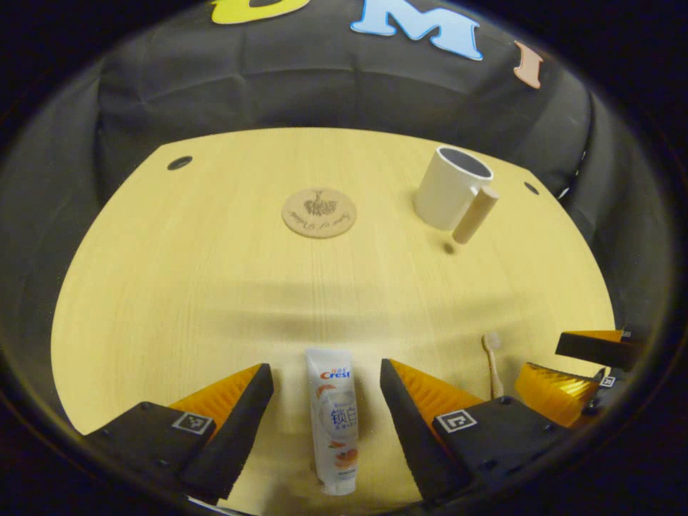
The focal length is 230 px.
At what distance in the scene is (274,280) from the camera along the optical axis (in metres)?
0.217

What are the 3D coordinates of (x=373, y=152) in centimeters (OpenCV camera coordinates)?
(6.3, -23.4, 40.4)

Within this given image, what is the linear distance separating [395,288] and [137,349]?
28.2cm

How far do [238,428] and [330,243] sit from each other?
0.218m

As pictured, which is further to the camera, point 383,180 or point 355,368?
point 383,180

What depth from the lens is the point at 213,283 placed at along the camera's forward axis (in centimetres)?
20.5

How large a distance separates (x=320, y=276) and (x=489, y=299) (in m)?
0.205

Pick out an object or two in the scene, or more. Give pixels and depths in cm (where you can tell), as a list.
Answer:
- toothpaste tube (334, 419)
- desktop (198, 273): 20.8 cm

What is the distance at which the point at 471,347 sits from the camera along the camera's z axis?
0.647 ft

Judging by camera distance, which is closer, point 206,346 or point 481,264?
point 206,346

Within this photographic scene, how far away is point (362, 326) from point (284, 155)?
0.347m

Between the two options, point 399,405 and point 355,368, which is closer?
point 399,405

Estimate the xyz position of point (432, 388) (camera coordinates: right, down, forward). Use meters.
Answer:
(0.048, 0.075, 0.094)

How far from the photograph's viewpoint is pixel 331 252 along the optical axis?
246 mm

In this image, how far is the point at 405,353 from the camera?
0.190m

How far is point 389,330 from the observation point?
0.663 ft

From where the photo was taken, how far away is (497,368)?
18.2cm

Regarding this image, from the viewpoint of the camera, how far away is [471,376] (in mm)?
178
